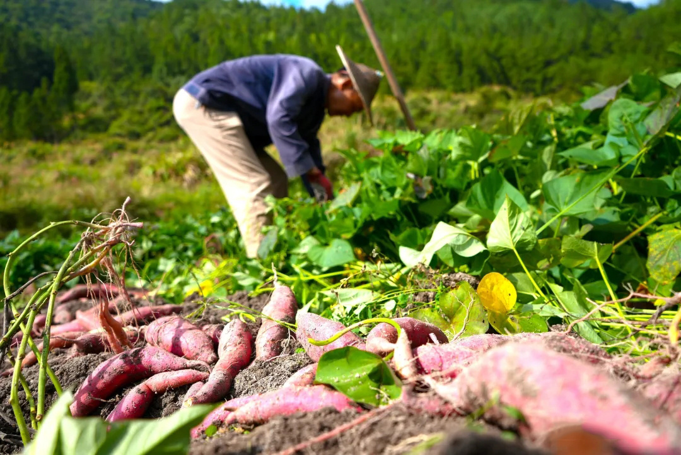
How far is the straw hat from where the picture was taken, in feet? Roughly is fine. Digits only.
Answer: 9
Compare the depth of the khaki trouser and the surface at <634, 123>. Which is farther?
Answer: khaki trouser
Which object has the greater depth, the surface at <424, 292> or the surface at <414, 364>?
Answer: surface at <424, 292>
